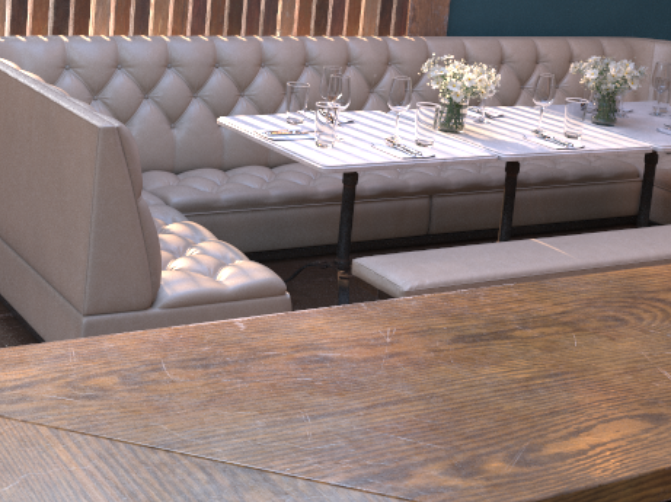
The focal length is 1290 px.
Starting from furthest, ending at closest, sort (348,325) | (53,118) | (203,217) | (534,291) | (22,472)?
(203,217)
(53,118)
(534,291)
(348,325)
(22,472)

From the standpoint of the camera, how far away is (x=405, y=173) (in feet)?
19.6

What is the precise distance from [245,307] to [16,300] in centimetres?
84

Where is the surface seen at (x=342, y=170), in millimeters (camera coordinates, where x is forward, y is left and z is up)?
(4471, -25, 277)

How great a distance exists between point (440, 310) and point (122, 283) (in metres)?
2.08

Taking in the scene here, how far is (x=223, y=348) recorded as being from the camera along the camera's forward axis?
1929 millimetres

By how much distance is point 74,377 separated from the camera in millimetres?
1778

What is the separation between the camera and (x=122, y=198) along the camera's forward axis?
398cm

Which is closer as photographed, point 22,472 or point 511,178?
point 22,472

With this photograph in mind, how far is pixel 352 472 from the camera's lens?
1604mm

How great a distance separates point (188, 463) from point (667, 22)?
657cm

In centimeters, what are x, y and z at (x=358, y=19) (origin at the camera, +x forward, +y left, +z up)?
(635, -12, 115)

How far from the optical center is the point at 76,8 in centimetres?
553

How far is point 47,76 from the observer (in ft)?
17.4

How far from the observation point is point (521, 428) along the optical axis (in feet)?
5.81

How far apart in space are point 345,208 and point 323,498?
351 cm

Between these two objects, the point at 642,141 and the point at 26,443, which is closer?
the point at 26,443

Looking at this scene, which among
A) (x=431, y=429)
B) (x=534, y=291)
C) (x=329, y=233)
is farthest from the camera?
(x=329, y=233)

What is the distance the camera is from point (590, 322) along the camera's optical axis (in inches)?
86.5

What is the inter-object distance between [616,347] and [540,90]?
129 inches

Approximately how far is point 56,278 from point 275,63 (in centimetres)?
204

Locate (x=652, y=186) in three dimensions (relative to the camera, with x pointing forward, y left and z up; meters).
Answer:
(5.90, -1.43, 0.29)

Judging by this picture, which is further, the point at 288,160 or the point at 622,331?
the point at 288,160
